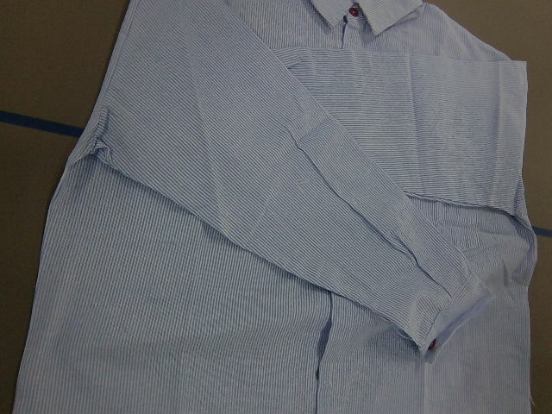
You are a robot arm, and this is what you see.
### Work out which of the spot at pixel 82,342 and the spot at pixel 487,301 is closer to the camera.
the spot at pixel 82,342

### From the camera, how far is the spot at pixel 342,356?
41.0 cm

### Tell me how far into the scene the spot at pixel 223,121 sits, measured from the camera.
40.5 cm

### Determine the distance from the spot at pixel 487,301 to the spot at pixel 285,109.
31.6 cm

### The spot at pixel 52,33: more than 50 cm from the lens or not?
no

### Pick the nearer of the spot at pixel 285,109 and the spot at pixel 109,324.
the spot at pixel 109,324

